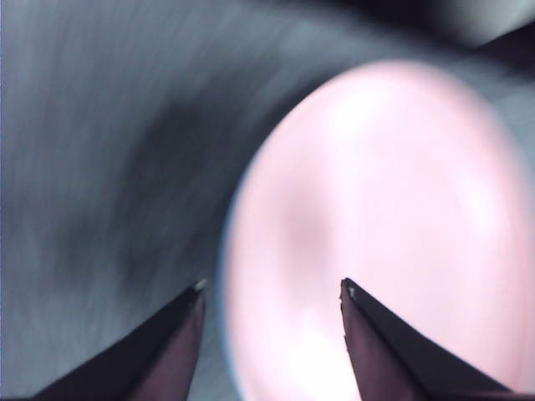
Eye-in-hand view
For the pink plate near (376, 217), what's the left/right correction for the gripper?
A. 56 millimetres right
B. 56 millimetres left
A
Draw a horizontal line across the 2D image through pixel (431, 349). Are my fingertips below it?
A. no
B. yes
A
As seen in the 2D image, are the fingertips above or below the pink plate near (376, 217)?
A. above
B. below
B
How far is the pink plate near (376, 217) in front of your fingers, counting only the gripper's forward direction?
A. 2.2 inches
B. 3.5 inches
B
